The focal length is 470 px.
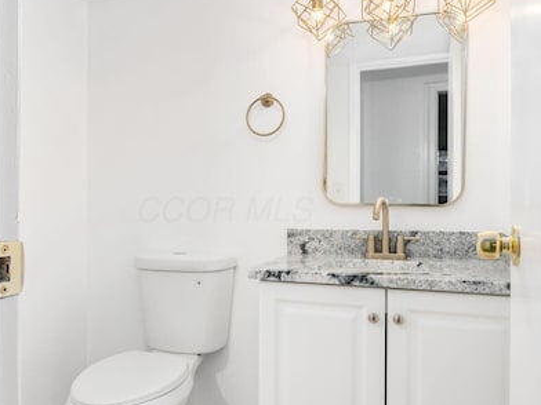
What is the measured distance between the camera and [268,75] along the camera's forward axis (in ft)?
6.90

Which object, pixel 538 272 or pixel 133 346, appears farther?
pixel 133 346

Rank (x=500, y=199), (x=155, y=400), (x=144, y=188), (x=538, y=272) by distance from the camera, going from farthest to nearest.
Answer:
(x=144, y=188) > (x=500, y=199) > (x=155, y=400) > (x=538, y=272)

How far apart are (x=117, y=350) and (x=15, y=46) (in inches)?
80.8

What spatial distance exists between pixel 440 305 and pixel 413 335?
0.12m

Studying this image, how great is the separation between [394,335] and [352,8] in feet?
4.36

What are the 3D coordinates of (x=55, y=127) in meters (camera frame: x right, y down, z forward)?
(-1.02, -0.36, 2.15)

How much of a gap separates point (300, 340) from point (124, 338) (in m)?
1.14

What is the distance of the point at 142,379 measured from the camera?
1575 mm

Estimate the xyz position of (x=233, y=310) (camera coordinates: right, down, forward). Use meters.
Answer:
(-0.17, 0.49, 2.13)

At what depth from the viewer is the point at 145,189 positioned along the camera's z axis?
7.42ft

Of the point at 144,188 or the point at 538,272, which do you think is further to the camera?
the point at 144,188

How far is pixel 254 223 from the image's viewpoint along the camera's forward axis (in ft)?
6.92

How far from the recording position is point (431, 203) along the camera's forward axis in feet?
6.29

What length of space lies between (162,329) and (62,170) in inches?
35.9

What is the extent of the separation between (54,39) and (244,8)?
0.91 metres

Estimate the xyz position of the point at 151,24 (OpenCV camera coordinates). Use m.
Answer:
(-0.59, -0.88, 2.28)

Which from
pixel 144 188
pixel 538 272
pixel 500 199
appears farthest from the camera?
pixel 144 188

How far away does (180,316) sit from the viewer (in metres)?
1.98

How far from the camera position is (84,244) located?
2.35m

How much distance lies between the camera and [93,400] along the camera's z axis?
1.42 meters

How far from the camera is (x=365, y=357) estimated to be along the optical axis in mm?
1476

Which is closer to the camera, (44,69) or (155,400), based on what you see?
(155,400)
